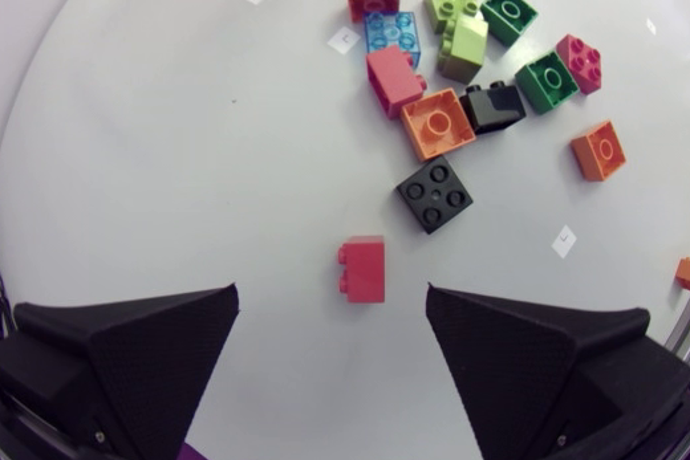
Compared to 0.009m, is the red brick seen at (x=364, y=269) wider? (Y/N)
Y.
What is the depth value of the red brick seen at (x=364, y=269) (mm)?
148mm.
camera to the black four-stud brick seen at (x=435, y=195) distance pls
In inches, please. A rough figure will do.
6in.
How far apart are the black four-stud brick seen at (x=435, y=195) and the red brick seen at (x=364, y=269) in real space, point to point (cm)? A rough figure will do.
5cm.
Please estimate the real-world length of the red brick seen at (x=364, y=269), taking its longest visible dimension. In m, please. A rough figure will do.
0.03m.
